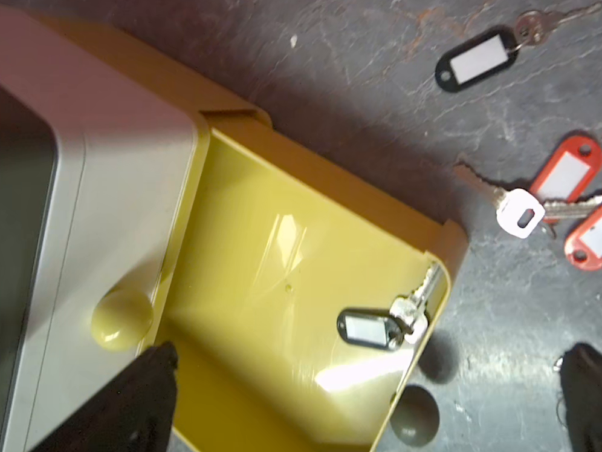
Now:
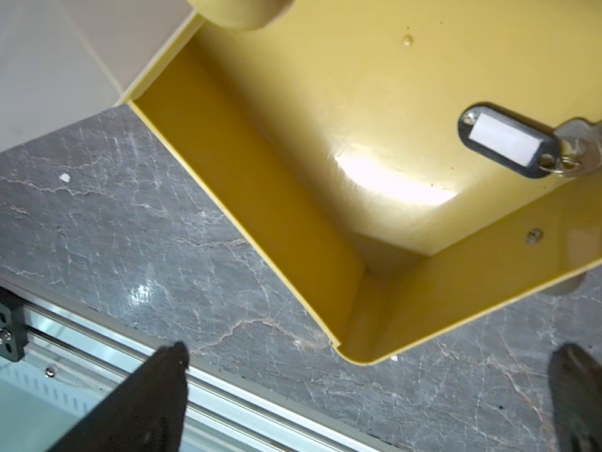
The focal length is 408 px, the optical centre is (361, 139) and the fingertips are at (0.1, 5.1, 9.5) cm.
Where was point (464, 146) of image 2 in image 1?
[347, 344]
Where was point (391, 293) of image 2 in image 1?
out of view
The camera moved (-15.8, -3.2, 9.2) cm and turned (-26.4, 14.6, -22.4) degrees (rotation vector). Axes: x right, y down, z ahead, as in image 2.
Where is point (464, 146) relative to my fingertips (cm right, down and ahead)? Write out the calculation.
In image 1: (347, 344)
Lens distortion: small
Corrected for the turn = (347, 344) rotated by (26.4, -14.6, 22.4) degrees = (208, 111)
Disparity in x = 208 - 464 = -256 px
Pixels from centre = 208 - 361 = -153 px
Depth = (focal length · move right - pixels from centre · move ahead) / disparity = (408 · (-15.8) - (-153) · 9.2) / (-256) = (-6446.4 - (-1407.6)) / (-256) = -5038.8 / (-256) = 19.7 cm
Right of the camera = (x - centre x) · depth / focal length = (464 - 361) · 19.7 / 408 = 5.0 cm
Down from the camera = (y - centre y) · depth / focal length = (146 - 139) · 19.7 / 408 = 0.3 cm
From the fingertips = (right, down, depth) - fingertips = (5.0, 0.3, 19.7) - (0.1, 5.1, 9.5) = (4.9, -4.8, 10.2) cm
Between the fingers? no
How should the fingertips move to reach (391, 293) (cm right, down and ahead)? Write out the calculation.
In image 1: out of view, so can't triangulate
Depth ≈ 22.8 cm
Right of the camera ≈ 1.7 cm
Down from the camera ≈ 8.1 cm
From the fingertips = (right, down, depth) - fingertips = (1.7, 8.1, 22.8) - (0.1, 5.1, 9.5) = (1.6, 3.0, 13.3) cm
Between the fingers? no
